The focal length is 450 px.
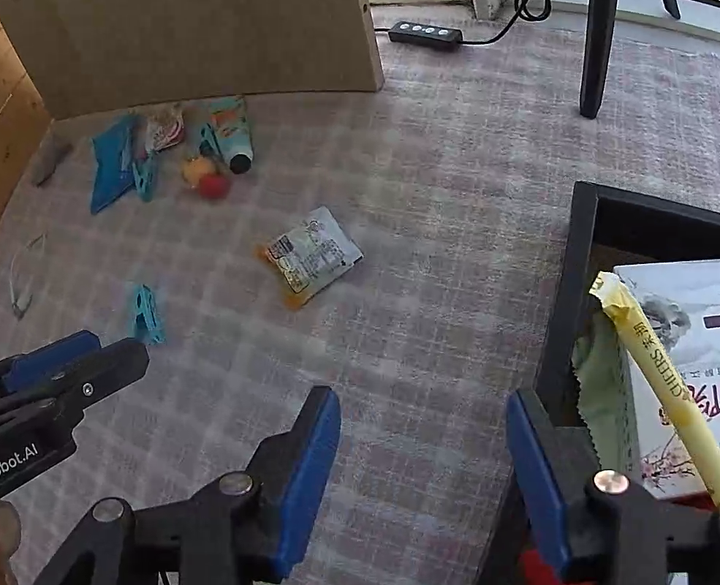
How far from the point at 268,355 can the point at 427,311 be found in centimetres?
10.5

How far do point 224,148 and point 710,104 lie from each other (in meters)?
0.395

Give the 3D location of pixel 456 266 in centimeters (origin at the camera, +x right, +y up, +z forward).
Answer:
(5.8, 1.6, 26.6)

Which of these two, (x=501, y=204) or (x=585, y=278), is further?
(x=501, y=204)

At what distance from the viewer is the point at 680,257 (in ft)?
0.669

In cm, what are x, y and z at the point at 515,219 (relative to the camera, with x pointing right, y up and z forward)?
(9.6, 4.5, 26.5)

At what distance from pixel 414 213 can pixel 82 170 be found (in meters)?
0.418

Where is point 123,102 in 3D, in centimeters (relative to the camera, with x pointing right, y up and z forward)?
(-29.7, 22.6, 46.2)

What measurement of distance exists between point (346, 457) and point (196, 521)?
0.185 metres

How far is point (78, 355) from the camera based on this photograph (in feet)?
0.660

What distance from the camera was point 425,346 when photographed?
25.4 cm

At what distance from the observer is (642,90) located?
27.1 centimetres

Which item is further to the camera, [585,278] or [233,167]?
[233,167]

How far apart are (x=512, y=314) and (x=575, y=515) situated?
18.7 centimetres

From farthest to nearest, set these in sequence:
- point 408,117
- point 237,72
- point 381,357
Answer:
1. point 237,72
2. point 408,117
3. point 381,357

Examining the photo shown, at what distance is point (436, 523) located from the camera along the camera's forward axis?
0.216 m

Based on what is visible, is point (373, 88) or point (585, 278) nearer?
point (585, 278)

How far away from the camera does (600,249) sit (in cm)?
23.2

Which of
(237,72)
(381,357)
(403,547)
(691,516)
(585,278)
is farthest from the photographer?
(237,72)

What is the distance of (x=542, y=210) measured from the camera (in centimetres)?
26.2

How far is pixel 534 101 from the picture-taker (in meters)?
0.295

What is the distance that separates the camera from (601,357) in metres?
0.204

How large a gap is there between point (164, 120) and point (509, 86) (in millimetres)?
337
